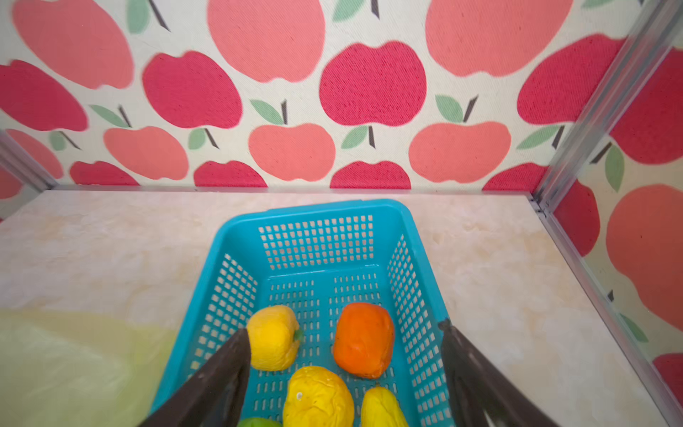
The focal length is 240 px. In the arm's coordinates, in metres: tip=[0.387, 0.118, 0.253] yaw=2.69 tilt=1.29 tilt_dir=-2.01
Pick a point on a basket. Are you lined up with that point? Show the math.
Basket: pixel (321, 214)
Spot straight below the gripper: below the image
Error right in the image ≈ -0.037 m
Error up in the image ≈ 0.205 m
Image right, in the arm's axes = (cos(yaw), sin(yaw)) = (cos(2.69), sin(2.69)) = (-0.900, 0.436)
Image up, in the arm's axes = (-sin(yaw), cos(yaw)) = (-0.436, -0.900)
Move = error right × image right + error up × image up = -0.037 × (-0.900, 0.436) + 0.205 × (-0.436, -0.900) = (-0.056, -0.201) m
New position = tip + move = (0.387, 0.118) + (-0.056, -0.201) = (0.331, -0.083) m
Length of the move = √((-0.056)² + (-0.201)²) = 0.209 m
Lined up (within 0.02 m)? 0.209 ≥ 0.02, so no
